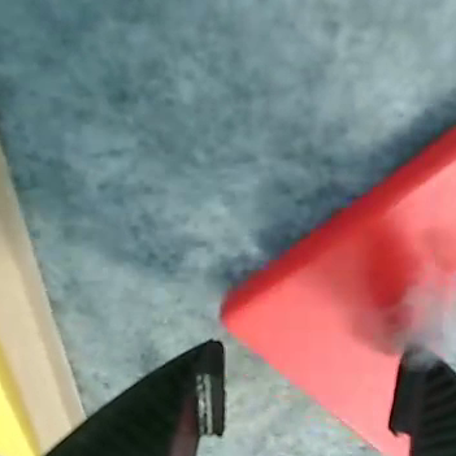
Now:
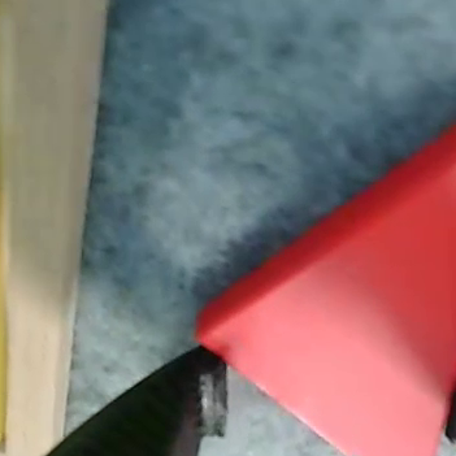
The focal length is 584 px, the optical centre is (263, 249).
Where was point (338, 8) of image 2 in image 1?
[141, 50]
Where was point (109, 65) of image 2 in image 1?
[6, 144]
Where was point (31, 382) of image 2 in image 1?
[44, 406]
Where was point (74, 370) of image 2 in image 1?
[81, 390]
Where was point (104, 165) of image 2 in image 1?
[33, 218]
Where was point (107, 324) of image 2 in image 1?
[88, 344]
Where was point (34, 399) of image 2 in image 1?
[52, 419]
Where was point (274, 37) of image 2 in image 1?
[107, 85]
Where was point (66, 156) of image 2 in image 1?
out of view
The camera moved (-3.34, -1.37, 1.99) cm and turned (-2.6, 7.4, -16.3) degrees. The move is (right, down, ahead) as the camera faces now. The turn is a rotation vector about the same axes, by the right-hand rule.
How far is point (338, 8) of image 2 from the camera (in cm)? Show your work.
Match in image 1: (141, 50)
Lens distortion: small
Corrected for the turn = (141, 50) rotated by (2.6, -7.4, 16.3) degrees = (126, -25)
Shift in x = 126 − 338 = -212 px
Pixels from centre = 126 − 263 = -137 px
Depth = (focal length × move right − pixels from centre × move ahead) ÷ shift = (584 × (-3.34) − (-137) × 1.99) ÷ (-212) = (-1950.56 − (-272.63)) ÷ (-212) = -1677.93 ÷ (-212) = 7.9 cm
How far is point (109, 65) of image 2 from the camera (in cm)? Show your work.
Match in image 1: (6, 144)
Lens distortion: small
Corrected for the turn = (6, 144) rotated by (2.6, -7.4, 16.3) degrees = (-45, 24)
Shift in x = -45 − 109 = -154 px
Pixels from centre = -45 − 263 = -308 px
Depth = (focal length × move right − pixels from centre × move ahead) ÷ shift = (584 × (-3.34) − (-308) × 1.99) ÷ (-154) = (-1950.56 − (-612.92)) ÷ (-154) = -1337.64 ÷ (-154) = 8.7 cm
